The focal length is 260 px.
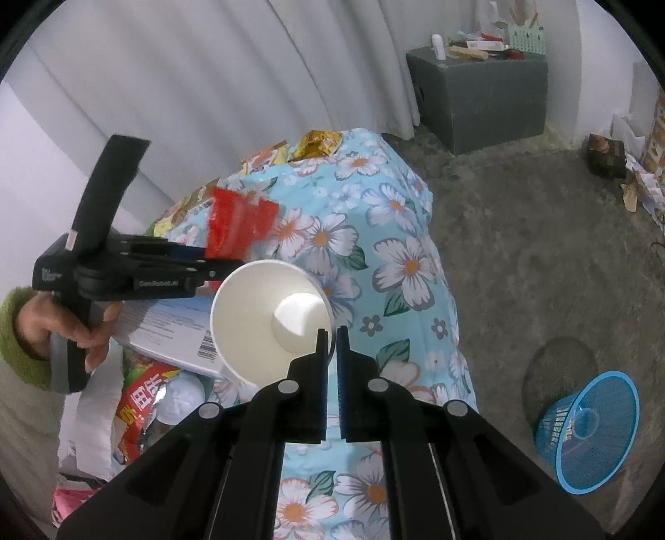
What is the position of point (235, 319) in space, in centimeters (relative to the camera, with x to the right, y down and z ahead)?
(-5.5, 2.6, 14.2)

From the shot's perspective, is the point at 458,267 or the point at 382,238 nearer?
the point at 382,238

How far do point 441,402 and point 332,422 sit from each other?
82mm

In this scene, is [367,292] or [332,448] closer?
[332,448]

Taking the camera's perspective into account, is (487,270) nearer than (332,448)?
No

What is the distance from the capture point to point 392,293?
0.677ft

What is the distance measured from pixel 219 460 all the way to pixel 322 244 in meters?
0.220

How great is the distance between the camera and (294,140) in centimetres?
98.1

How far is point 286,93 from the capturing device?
0.799 m

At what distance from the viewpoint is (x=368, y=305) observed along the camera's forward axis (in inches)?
8.19

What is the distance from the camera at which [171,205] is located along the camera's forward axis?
3.774ft

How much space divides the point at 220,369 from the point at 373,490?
0.492ft

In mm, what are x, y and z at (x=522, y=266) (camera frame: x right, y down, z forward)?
(572, -25, 603)

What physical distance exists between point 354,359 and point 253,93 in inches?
40.61

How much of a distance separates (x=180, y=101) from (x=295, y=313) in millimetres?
1070

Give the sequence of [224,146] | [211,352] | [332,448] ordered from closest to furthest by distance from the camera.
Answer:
[332,448] → [211,352] → [224,146]

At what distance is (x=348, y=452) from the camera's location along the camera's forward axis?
155 mm

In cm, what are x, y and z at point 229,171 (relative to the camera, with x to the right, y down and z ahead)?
(-46.4, -47.9, 106.1)

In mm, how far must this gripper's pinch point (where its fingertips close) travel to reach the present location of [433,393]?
94

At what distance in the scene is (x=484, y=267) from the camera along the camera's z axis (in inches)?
25.76

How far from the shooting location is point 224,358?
0.421ft

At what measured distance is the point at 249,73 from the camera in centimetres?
69.1

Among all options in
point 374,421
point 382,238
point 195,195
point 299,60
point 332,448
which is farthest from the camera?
point 299,60

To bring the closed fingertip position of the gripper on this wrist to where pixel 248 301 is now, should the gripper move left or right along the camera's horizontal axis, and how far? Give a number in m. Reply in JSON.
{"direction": "left", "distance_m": 0.049}

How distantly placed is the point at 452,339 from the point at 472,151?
3.334 feet

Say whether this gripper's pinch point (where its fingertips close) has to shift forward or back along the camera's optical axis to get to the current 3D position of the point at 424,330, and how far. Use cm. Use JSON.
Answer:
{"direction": "forward", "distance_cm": 5.7}

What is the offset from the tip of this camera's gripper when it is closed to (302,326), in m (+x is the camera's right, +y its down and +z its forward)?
(-0.017, -0.006, 0.022)
